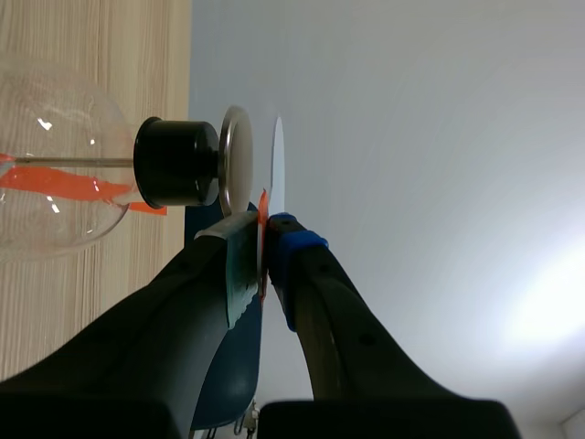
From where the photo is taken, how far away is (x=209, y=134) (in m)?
0.144

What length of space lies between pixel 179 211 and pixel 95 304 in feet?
0.681

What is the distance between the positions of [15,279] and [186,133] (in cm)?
18.2

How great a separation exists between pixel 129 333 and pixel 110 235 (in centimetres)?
31.1

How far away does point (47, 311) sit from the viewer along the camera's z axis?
0.843 feet

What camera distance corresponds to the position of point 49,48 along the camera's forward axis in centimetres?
25.2

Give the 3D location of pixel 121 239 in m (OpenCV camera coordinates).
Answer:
(-0.177, 0.021, 0.354)

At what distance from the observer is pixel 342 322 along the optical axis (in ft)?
0.231

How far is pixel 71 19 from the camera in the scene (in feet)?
0.902

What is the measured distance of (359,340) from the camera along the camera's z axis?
0.067 metres

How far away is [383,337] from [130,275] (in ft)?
1.191

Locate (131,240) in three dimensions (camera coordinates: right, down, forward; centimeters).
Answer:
(-17.6, 2.4, 37.4)

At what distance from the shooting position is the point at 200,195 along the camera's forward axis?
14.2 centimetres

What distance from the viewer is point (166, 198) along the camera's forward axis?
0.470 ft

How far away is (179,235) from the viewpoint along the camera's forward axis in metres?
0.505

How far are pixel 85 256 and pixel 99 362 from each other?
28.3 centimetres

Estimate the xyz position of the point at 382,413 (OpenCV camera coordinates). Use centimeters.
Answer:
(1.0, 2.4, 4.3)
